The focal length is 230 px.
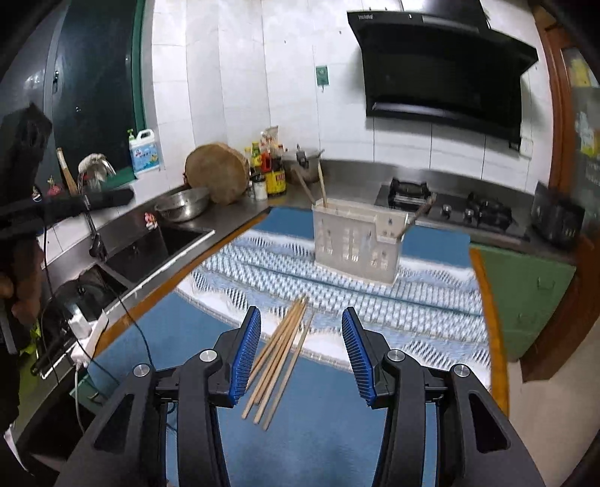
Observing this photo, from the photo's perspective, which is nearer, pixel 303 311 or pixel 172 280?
pixel 303 311

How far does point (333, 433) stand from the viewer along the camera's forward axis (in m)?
0.228

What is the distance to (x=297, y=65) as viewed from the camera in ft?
3.423

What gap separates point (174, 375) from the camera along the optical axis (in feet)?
0.222

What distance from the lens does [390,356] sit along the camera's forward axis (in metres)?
0.073

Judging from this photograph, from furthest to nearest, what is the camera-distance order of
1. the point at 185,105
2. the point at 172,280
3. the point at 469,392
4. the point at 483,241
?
the point at 185,105 > the point at 483,241 > the point at 172,280 > the point at 469,392

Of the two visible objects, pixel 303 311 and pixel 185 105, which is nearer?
pixel 303 311

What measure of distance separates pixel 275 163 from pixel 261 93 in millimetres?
571

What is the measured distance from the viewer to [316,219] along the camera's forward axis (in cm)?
48.6

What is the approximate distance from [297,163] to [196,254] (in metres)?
0.749

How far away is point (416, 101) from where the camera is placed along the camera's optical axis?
86.6 cm

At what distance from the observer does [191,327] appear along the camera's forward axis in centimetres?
40.2

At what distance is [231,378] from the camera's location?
0.224 feet

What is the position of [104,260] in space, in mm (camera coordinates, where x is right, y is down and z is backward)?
(-795, 23, -695)

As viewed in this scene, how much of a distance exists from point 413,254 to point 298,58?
51.38 inches

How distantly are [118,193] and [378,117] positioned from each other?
4.105 ft

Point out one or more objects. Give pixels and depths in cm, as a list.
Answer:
- chopsticks (279,358): 33.7 cm

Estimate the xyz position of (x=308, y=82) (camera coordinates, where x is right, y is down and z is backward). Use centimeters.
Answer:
(5.4, -102.8, -108.9)
